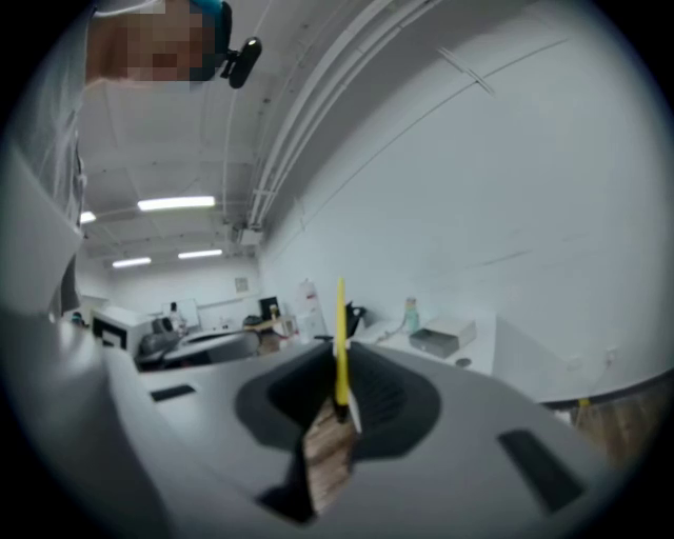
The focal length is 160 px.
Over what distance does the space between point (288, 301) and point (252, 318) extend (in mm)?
880

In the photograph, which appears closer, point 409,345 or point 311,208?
point 409,345

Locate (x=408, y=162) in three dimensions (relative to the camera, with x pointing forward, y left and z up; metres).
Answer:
(0.983, -0.497, 0.741)

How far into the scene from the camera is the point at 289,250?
3.011 meters

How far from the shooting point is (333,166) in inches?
65.60

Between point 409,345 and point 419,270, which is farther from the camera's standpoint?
point 419,270

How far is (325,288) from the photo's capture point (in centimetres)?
209.3

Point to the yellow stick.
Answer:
[339, 338]

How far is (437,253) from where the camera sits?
0.935m

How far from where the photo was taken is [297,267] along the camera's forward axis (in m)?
2.788

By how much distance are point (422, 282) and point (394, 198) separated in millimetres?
664

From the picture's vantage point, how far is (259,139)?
80.64 inches

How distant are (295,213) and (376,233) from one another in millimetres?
1774

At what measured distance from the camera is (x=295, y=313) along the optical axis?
324.2cm

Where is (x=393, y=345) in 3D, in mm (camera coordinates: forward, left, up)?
(804, -301, -455)

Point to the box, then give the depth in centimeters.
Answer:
(444, 338), 65.6 centimeters

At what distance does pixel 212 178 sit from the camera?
2.441m

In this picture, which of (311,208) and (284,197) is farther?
(284,197)

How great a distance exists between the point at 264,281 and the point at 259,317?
2.680 metres
